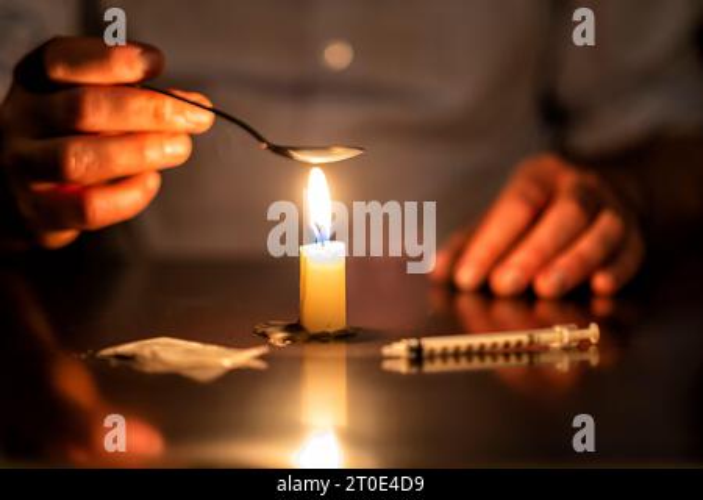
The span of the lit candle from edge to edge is 2 cm.
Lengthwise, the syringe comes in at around 10 cm.
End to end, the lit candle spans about 8 cm.
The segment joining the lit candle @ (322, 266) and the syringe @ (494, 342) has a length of 9 cm.
